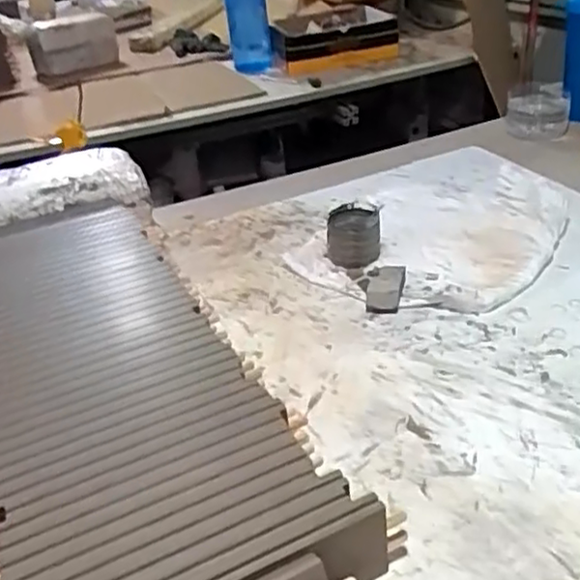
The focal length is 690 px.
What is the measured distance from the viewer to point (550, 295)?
29.04 inches

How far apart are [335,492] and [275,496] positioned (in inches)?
1.63

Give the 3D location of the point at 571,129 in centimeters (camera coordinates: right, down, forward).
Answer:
(48.4, -27.7, 115.2)

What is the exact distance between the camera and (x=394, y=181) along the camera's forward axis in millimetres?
1074

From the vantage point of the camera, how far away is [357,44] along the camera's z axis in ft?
6.115

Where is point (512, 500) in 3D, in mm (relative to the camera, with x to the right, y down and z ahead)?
(170, 161, 514)

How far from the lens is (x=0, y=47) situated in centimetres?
217.1

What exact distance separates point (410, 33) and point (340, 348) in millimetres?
1869

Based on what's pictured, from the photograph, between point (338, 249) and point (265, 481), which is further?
point (338, 249)

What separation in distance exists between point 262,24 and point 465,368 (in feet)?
6.543

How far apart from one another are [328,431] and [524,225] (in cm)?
40.2

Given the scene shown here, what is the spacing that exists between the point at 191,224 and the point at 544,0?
1.157 meters

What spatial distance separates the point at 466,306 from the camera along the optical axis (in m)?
0.740

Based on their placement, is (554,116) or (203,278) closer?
(203,278)

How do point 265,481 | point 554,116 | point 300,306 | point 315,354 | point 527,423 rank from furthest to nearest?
point 554,116
point 300,306
point 315,354
point 527,423
point 265,481

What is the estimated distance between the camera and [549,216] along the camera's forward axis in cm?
85.2

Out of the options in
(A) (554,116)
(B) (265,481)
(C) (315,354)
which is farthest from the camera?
(A) (554,116)

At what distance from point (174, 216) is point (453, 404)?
61.2 centimetres

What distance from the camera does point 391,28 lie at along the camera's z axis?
6.212 feet

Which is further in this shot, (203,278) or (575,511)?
(203,278)

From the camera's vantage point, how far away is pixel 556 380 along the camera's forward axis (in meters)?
0.620

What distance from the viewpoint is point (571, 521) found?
0.492 m

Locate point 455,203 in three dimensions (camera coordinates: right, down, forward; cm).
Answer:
(23.3, -12.2, 95.4)
